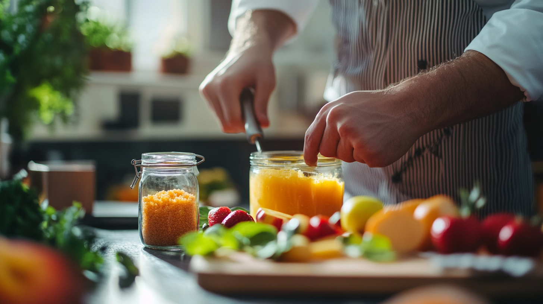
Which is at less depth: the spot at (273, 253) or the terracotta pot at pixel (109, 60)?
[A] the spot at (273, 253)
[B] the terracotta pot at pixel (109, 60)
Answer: A
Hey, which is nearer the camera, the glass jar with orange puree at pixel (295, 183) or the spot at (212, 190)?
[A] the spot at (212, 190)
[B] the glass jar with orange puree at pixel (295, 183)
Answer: B
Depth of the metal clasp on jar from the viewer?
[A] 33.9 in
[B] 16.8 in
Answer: A
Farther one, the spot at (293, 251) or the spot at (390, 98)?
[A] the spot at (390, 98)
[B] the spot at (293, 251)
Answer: A
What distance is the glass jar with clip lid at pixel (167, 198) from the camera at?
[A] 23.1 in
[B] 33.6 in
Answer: B
